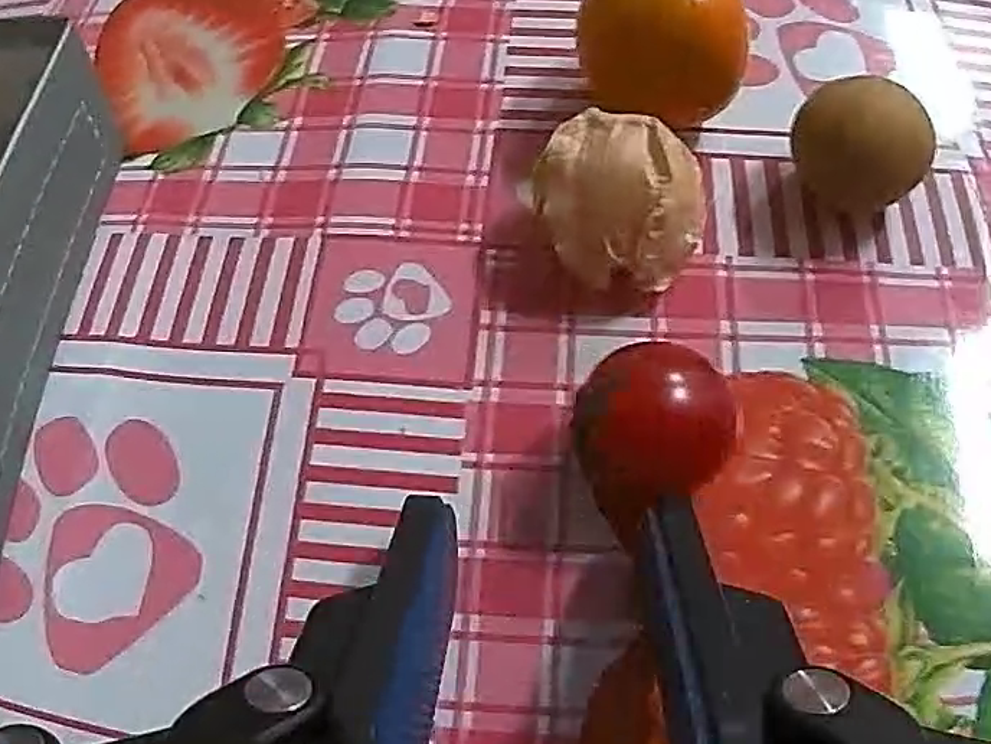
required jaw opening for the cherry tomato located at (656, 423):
24 mm
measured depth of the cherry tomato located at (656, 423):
119 mm
